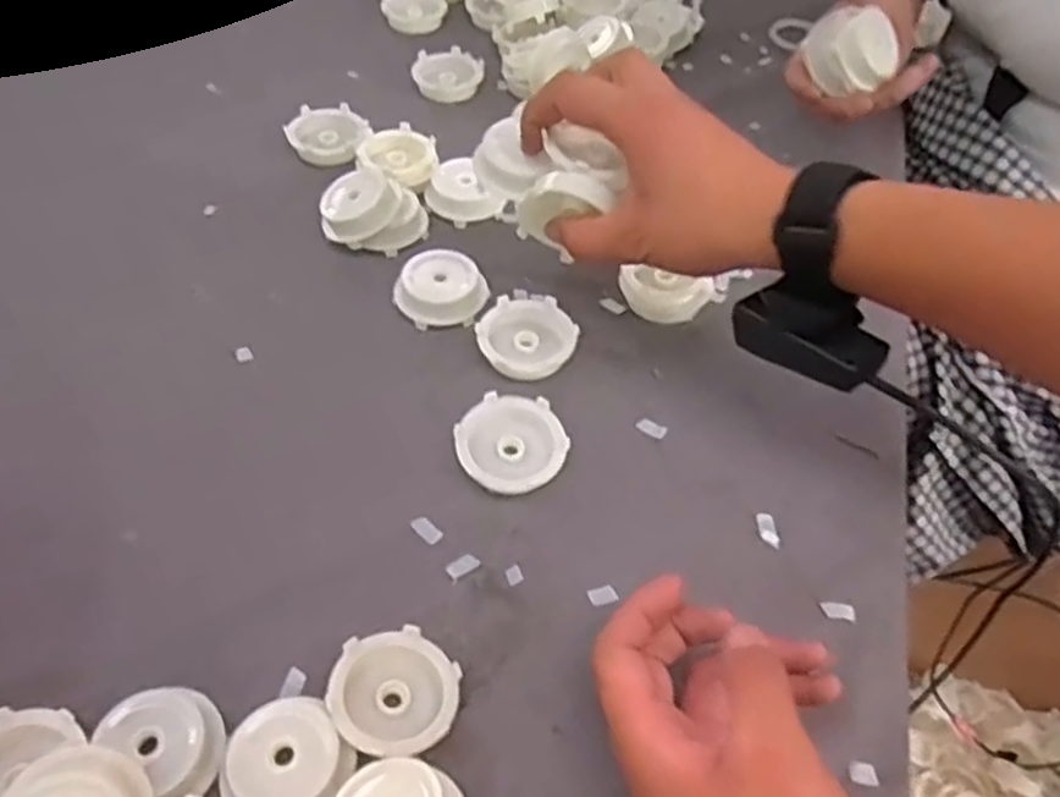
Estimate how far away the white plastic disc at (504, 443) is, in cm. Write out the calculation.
Endpoints: (453, 443), (570, 443)
Actual size ≈ 6.3 cm
Size in pixels = 570 − 453 = 117 px
Focal length ≈ 830 px
Distance from the camera = focal length × actual size / size in pixels = 830 × 6.3 / 117 = 44.7 cm
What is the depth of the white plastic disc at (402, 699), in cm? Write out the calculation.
Endpoints: (326, 691), (460, 691)
Actual size ≈ 5.8 cm
Size in pixels = 460 − 326 = 134 px
Distance from the camera = focal length × actual size / size in pixels = 830 × 5.8 / 134 = 35.9 cm
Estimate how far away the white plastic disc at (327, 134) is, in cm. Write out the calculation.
Endpoints: (283, 131), (370, 131)
Actual size ≈ 6.6 cm
Size in pixels = 370 − 283 = 87 px
Distance from the camera = focal length × actual size / size in pixels = 830 × 6.6 / 87 = 63.0 cm
